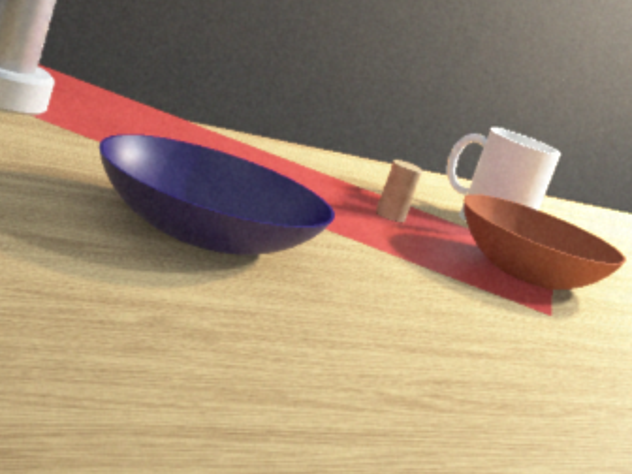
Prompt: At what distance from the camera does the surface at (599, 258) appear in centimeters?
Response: 109.3 centimeters.

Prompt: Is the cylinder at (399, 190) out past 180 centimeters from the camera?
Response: No.

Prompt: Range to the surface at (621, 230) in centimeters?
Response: 148.0 centimeters.

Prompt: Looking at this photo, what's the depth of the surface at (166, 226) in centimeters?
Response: 79.1 centimeters.

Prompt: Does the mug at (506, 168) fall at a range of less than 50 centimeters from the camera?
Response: No.

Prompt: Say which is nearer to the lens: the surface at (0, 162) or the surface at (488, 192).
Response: The surface at (0, 162).

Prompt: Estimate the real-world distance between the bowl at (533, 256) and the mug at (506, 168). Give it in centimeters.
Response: 20.3 centimeters.

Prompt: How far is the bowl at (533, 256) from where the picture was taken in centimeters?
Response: 99.2 centimeters.

